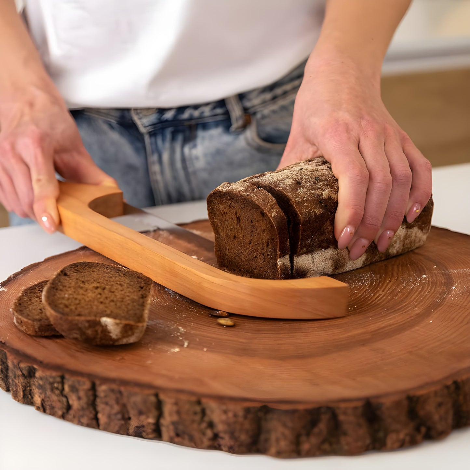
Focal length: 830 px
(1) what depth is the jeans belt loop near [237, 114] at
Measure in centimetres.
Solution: 83.0 centimetres
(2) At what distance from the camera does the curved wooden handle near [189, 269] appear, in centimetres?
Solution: 58.4 centimetres
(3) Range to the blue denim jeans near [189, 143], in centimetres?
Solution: 84.3 centimetres
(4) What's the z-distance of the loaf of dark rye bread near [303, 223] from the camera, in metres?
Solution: 0.608 metres
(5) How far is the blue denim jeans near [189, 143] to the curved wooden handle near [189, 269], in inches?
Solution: 11.2 inches
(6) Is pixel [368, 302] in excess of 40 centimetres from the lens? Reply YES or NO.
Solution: YES
